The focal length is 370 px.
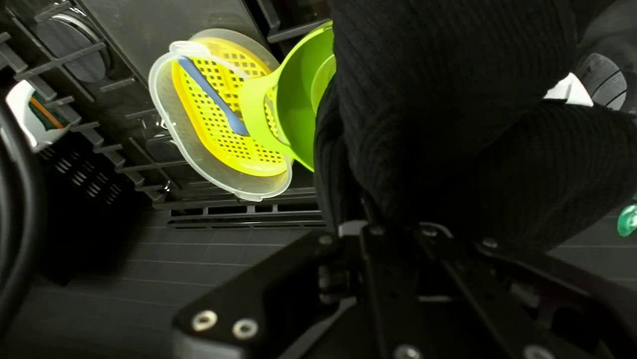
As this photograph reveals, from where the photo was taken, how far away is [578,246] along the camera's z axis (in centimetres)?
58.2

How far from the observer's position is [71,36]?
1.734 ft

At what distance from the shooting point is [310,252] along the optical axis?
113 millimetres

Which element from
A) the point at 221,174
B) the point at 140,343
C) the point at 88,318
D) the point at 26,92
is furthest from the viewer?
the point at 88,318

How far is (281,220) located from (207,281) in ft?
0.681

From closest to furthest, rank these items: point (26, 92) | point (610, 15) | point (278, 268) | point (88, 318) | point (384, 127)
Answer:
point (278, 268) → point (384, 127) → point (610, 15) → point (26, 92) → point (88, 318)

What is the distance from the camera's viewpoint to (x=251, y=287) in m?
0.096

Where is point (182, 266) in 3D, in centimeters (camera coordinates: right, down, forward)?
(-30.5, 19.4, 81.8)

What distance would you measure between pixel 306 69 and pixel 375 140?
0.761ft

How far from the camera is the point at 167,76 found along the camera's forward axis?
1.512 feet

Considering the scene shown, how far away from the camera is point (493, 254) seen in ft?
0.379

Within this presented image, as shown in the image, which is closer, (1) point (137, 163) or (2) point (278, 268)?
(2) point (278, 268)

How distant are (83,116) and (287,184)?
0.442 m

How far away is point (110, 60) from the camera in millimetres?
544

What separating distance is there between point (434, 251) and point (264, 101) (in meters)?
0.304

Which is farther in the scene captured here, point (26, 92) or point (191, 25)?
point (26, 92)

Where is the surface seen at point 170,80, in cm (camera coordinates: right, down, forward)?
(-19.3, -12.8, 47.5)

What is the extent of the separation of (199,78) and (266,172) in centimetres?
19.3

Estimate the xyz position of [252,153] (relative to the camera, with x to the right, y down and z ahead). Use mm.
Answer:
(-103, -40, 566)

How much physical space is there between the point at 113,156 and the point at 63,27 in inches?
11.51

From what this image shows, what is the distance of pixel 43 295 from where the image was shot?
35.86 inches

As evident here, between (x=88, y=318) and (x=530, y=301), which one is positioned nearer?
(x=530, y=301)

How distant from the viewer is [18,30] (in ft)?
1.813
